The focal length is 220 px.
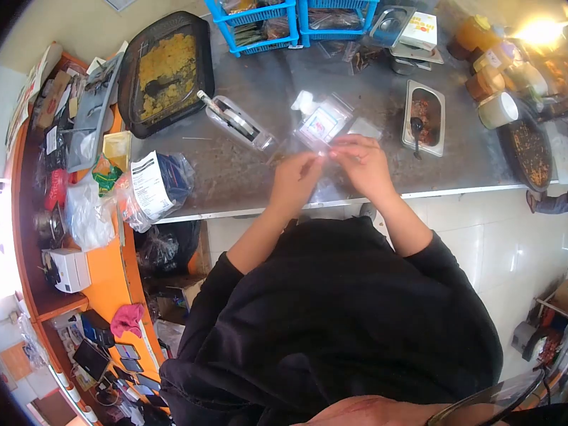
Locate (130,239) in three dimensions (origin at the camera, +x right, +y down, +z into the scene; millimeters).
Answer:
(-566, 97, 661)

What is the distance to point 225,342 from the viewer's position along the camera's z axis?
213 millimetres

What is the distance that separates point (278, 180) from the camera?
363 millimetres

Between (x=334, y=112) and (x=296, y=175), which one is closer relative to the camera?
(x=296, y=175)

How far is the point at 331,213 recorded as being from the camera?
1331 mm

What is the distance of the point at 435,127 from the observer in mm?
441

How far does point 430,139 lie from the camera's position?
0.442m

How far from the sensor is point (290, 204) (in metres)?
0.353

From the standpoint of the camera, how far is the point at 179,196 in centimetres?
50.2

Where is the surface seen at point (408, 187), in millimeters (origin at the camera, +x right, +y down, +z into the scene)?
(317, -65, 496)

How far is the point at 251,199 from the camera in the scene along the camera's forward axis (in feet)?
1.794

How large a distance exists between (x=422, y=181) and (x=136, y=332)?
107.6 centimetres

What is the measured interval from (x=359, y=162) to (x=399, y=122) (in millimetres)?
292

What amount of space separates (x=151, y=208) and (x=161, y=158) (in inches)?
4.81

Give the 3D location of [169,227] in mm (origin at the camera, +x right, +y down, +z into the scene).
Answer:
(-675, 85, 1161)

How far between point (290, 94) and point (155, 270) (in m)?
1.221

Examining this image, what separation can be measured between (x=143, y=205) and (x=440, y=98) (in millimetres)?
747

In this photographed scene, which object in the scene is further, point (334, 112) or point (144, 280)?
point (144, 280)

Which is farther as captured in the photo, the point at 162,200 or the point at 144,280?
the point at 144,280

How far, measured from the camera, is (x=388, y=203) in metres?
0.318

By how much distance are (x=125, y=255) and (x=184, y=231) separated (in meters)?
0.618

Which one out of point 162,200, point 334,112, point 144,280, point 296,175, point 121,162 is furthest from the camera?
point 144,280

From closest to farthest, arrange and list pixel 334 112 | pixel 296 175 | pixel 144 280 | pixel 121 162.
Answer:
pixel 296 175, pixel 334 112, pixel 121 162, pixel 144 280
